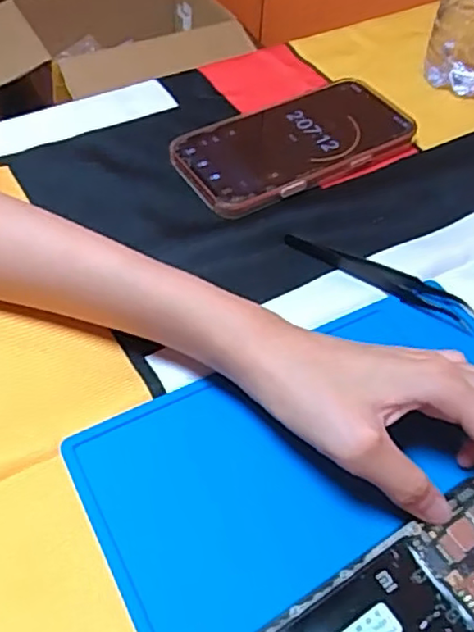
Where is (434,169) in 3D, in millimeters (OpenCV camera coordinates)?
(135, -102, 448)

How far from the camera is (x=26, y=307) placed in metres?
0.35

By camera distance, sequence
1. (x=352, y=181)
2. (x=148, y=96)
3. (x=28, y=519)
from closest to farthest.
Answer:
1. (x=28, y=519)
2. (x=352, y=181)
3. (x=148, y=96)

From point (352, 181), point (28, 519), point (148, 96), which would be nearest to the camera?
point (28, 519)

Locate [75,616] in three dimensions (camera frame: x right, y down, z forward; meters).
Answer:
(-0.066, 0.121, 0.259)

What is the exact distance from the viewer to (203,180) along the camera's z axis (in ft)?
1.37

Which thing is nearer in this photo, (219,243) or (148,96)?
(219,243)

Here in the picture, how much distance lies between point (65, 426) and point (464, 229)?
10.67 inches

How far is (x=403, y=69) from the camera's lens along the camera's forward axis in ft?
1.76

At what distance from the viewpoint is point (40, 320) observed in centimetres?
35.0

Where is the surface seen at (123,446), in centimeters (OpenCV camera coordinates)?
(-5.5, 6.2, 30.4)

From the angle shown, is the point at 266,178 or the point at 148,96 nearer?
the point at 266,178

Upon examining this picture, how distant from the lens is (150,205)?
410 millimetres

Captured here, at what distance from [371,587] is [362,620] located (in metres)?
0.01

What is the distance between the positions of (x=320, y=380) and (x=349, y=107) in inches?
10.79

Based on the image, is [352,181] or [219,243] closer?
[219,243]

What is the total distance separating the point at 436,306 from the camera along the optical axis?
36.3cm

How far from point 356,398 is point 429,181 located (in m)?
0.23

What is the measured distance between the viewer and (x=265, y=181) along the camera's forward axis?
1.366 ft

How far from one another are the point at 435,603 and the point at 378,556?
0.089 ft

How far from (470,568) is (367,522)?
43 mm

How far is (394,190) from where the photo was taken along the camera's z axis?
1.409 ft

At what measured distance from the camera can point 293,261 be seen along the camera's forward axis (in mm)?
382
